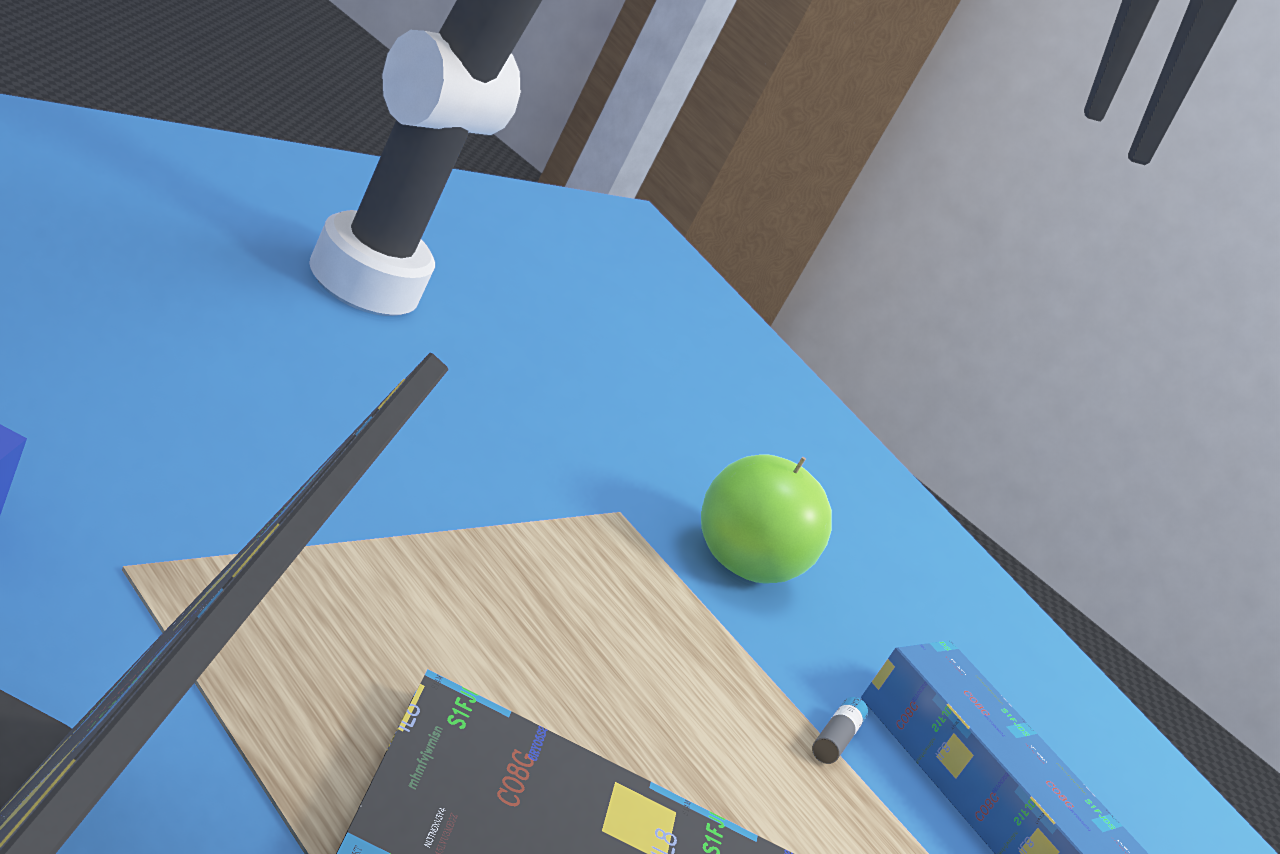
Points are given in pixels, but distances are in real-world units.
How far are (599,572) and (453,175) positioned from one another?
0.46 metres

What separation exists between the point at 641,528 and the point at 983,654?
0.23 m

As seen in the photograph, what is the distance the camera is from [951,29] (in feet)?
10.84

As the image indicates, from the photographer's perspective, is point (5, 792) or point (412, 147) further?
point (412, 147)

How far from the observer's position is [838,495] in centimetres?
107.8

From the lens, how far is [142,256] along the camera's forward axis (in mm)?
922

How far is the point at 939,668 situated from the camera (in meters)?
0.87

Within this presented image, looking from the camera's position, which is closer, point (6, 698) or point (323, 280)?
point (6, 698)

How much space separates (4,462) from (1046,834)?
0.51 metres

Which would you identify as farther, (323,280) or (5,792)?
(323,280)

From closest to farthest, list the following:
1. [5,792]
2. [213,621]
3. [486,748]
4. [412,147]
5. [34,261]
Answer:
[213,621], [5,792], [486,748], [34,261], [412,147]

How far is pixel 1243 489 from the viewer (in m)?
3.10

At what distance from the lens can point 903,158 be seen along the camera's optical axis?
340.1cm

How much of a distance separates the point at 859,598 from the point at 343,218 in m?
0.39

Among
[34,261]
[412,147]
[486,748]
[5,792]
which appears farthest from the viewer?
[412,147]

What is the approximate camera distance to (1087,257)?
320.9cm

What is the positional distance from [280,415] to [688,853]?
32.2cm

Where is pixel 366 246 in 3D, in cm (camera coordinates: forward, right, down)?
(97.8, -16.3, -10.8)

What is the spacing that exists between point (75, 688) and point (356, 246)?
40.0 cm

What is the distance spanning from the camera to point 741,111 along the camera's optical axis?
10.072ft

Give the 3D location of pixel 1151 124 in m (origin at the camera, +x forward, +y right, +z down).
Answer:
(0.641, 0.200, -0.118)

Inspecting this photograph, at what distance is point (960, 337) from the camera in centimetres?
338.5

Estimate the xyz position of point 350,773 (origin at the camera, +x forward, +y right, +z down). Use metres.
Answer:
(0.661, -0.117, 0.140)
